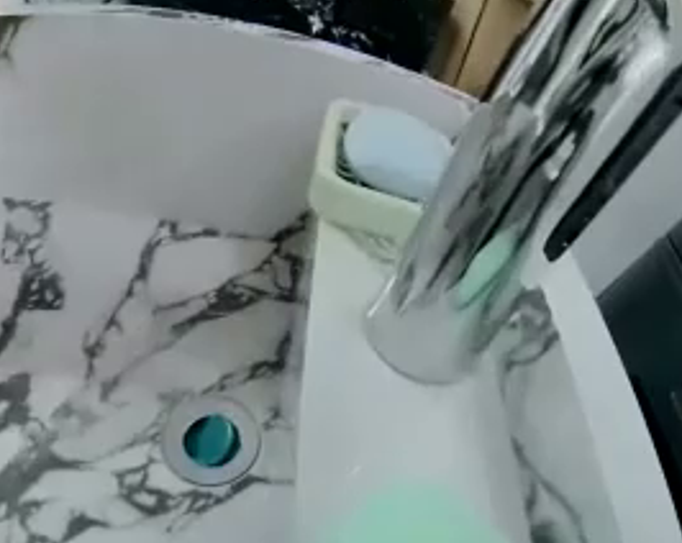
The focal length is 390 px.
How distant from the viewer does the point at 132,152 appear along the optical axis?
31.4cm

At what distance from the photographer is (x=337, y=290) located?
161 mm

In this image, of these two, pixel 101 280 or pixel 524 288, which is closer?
pixel 524 288

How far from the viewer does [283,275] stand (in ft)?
1.135

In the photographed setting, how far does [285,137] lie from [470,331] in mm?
236

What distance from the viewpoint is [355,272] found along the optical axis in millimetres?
171

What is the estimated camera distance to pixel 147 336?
0.268 m

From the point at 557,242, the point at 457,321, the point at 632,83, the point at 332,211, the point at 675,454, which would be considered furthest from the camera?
the point at 675,454

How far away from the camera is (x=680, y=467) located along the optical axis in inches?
10.55

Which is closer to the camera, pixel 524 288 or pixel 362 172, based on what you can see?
pixel 524 288

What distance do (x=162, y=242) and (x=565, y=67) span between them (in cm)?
32.5

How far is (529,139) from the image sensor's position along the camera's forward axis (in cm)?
8.9

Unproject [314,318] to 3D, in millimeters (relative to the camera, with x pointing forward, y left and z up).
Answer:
(148, 10, -17)

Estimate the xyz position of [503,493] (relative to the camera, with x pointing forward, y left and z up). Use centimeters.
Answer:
(10.7, -5.4, -7.3)

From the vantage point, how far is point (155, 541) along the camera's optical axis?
0.573ft

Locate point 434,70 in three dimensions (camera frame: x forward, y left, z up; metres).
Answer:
(0.665, -0.146, 0.354)

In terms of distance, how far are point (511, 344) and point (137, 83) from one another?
30.3cm

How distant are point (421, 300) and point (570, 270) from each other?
7.7cm

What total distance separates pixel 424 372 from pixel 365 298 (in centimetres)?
4.2

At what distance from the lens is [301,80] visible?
0.277 meters

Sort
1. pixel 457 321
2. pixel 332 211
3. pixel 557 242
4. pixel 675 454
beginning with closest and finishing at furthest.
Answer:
pixel 557 242 → pixel 457 321 → pixel 332 211 → pixel 675 454

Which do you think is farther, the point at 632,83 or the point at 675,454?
the point at 675,454
